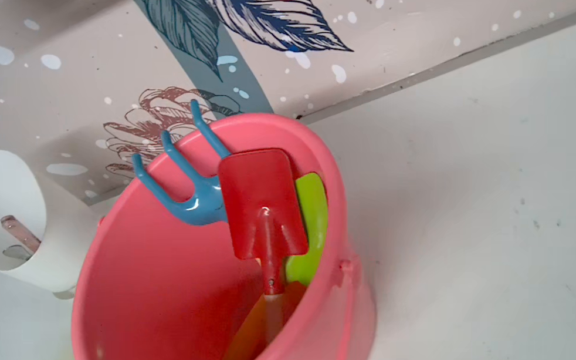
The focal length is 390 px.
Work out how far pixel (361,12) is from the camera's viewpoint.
around 509 mm
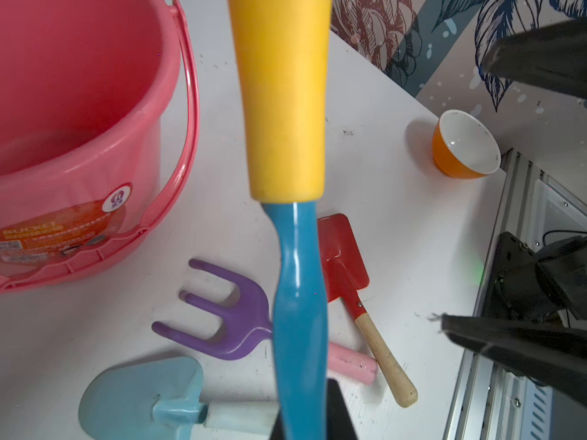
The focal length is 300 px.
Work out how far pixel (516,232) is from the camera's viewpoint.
around 472 mm
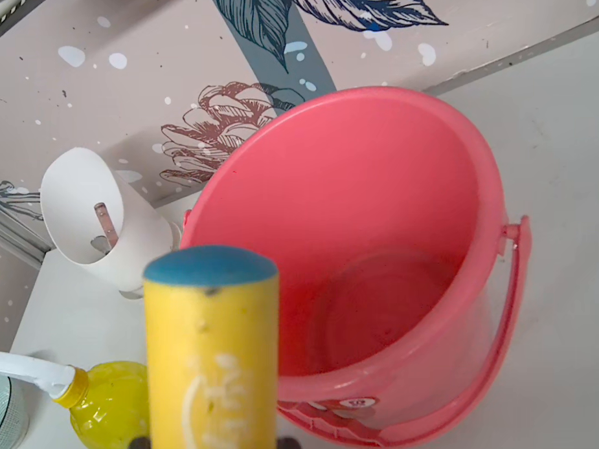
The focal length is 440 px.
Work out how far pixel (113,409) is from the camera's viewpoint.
around 369 mm
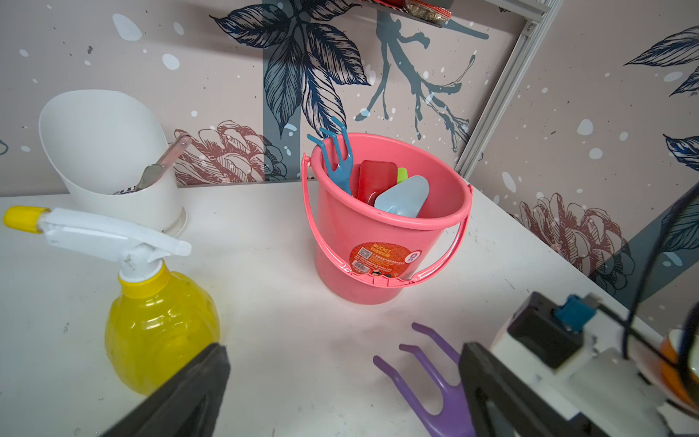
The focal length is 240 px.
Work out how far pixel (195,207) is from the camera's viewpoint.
around 452 mm
